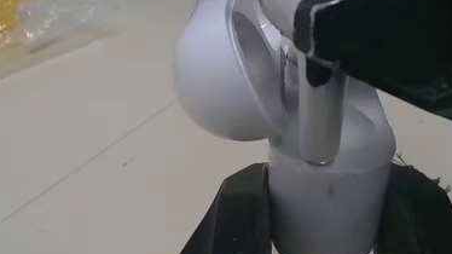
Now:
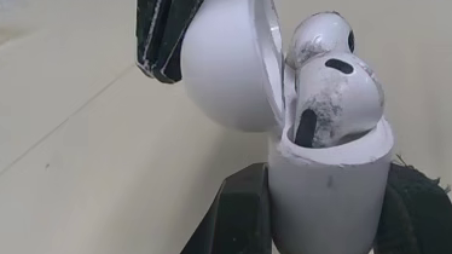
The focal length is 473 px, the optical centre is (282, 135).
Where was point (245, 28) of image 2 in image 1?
moved
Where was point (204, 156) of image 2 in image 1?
hidden
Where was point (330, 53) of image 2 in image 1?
moved
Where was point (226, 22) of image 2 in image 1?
moved
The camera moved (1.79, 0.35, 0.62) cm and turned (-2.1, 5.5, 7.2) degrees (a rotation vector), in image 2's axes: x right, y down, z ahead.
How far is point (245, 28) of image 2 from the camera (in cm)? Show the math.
Same point in image 1: it moved, so can't triangulate
Estimated depth ≈ 7.2 cm
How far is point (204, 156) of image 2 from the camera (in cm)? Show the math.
Same point in image 1: hidden, so can't triangulate
Estimated depth ≈ 28.7 cm
